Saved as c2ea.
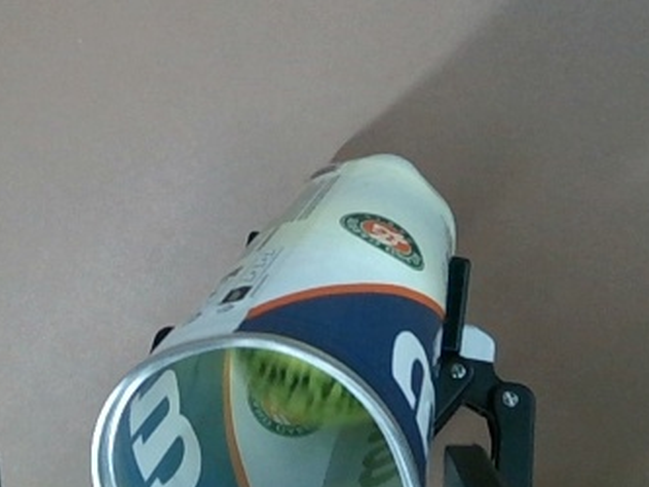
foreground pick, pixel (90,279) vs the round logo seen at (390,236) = round logo seen at (390,236)
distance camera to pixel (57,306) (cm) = 39
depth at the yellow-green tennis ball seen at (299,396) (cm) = 18
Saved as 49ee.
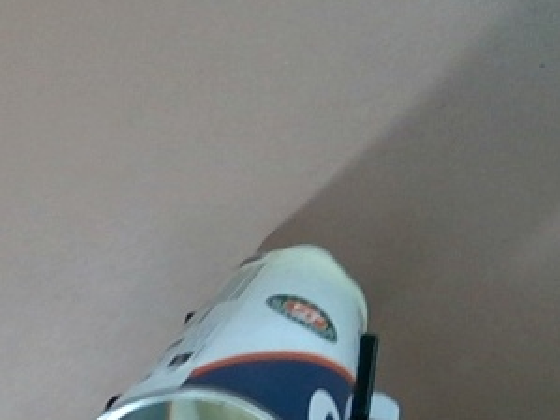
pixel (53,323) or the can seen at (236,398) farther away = pixel (53,323)
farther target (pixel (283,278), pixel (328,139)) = pixel (328,139)
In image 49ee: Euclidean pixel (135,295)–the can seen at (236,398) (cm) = 23
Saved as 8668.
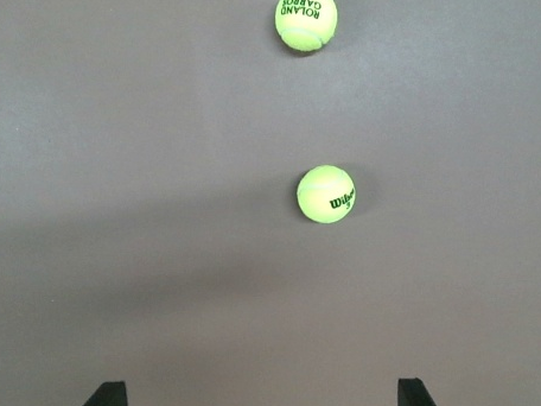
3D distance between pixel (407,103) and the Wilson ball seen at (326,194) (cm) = 15
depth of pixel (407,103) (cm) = 55
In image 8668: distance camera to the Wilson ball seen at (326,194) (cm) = 52
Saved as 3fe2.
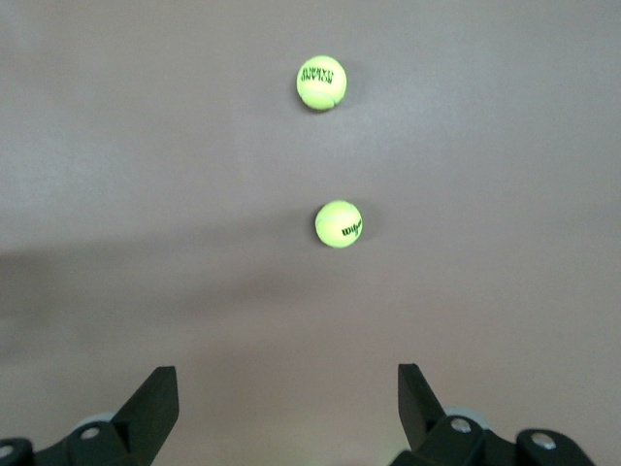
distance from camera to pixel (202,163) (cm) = 57
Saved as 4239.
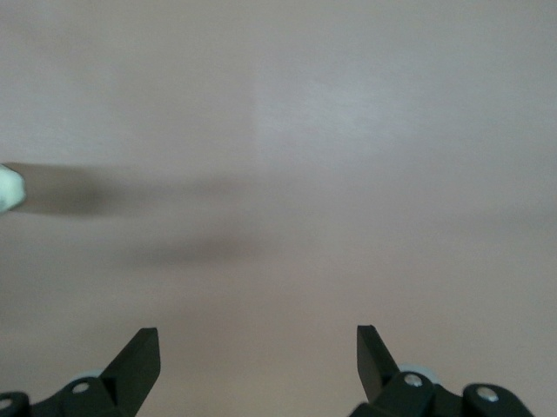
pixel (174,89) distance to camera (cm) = 48
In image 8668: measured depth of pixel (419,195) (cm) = 57
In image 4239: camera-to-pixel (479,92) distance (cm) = 49
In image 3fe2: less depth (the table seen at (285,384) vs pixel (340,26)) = pixel (340,26)
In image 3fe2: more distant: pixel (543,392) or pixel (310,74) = pixel (543,392)
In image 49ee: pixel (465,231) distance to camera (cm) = 36
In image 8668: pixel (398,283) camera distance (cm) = 59
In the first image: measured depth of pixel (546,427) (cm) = 37
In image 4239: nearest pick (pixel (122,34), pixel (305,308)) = pixel (122,34)
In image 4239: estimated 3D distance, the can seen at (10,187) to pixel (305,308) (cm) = 48
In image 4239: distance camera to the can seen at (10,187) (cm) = 49
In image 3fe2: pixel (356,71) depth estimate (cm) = 54
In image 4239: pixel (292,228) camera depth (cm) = 53
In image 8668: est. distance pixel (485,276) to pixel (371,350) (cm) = 18
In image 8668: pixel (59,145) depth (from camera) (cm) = 59
